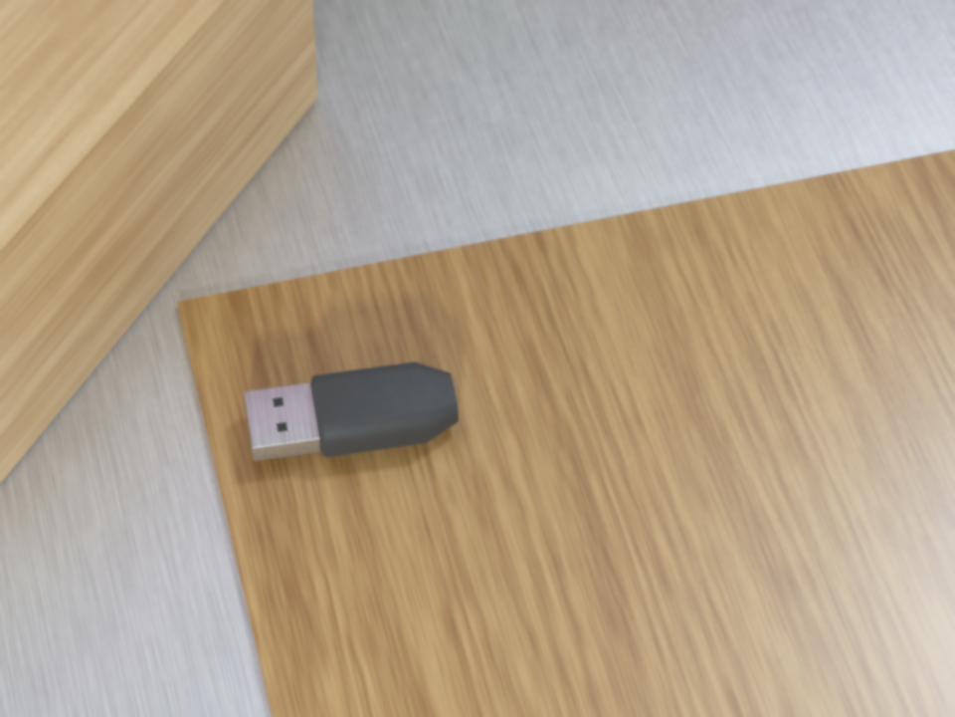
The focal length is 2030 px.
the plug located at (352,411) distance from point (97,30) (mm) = 78
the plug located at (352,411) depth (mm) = 352
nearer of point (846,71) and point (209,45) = point (209,45)
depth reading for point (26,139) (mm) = 332
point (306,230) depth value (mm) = 388
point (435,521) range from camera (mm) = 350
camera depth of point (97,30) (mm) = 346
